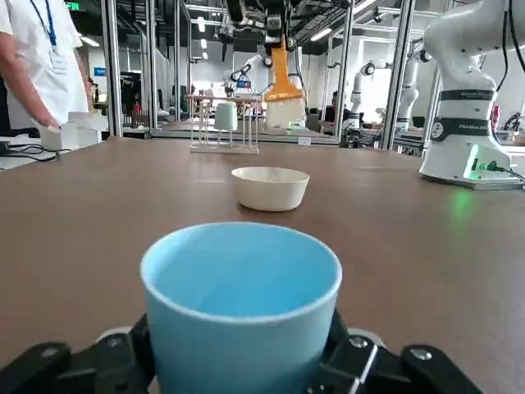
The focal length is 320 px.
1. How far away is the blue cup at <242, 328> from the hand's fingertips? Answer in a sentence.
From the end effector fingertips to the blue cup at <242, 328> it is 7.3 cm.
